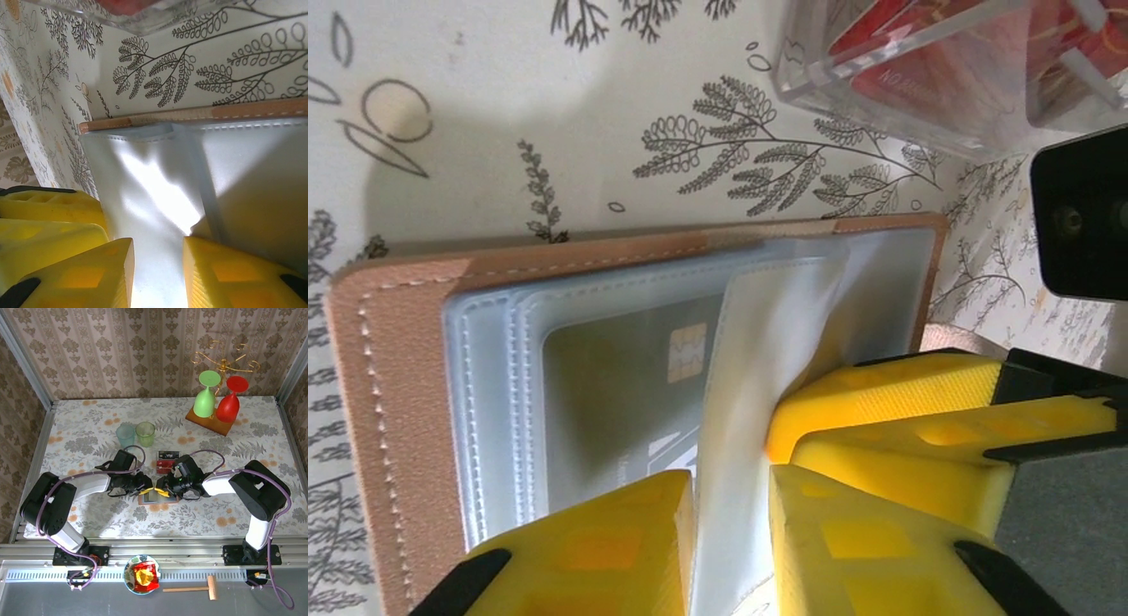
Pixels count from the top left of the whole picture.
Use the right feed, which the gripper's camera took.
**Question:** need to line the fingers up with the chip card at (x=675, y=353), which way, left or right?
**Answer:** Left.

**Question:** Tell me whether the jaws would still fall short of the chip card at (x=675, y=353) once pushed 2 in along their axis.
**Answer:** No.

